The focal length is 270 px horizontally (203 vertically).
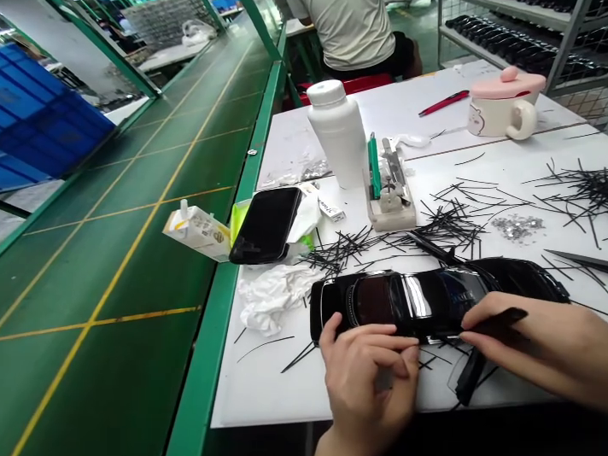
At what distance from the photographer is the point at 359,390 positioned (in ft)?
0.55

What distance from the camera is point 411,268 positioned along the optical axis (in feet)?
0.98

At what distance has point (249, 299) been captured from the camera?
13.51 inches

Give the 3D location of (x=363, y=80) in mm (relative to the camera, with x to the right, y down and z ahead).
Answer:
(342, -1097, 1570)

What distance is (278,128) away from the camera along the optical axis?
2.524 feet

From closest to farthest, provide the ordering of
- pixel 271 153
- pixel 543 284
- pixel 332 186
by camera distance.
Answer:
pixel 543 284, pixel 332 186, pixel 271 153

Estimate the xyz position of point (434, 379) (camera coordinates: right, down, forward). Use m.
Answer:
(0.117, 0.182, 0.218)

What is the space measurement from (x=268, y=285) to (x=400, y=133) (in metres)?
0.46

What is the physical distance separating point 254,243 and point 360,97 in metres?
0.58

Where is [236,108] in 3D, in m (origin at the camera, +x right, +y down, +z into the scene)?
(-0.216, -0.529, 1.006)

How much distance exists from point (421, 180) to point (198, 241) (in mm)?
345

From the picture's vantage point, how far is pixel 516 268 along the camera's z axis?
227mm

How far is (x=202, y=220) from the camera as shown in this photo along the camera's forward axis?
397 mm

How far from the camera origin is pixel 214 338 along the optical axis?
0.36 metres

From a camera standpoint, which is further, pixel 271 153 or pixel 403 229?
pixel 271 153

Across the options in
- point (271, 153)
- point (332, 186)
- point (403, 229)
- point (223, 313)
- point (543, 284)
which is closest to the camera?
point (543, 284)

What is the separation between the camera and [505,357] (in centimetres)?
14.7

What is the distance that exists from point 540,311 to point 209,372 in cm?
34.8

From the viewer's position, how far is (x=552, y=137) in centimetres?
39.0

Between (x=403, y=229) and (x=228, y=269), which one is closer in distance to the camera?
(x=403, y=229)

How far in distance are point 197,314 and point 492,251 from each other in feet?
1.33

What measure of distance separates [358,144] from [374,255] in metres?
0.21

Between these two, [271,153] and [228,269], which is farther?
[271,153]
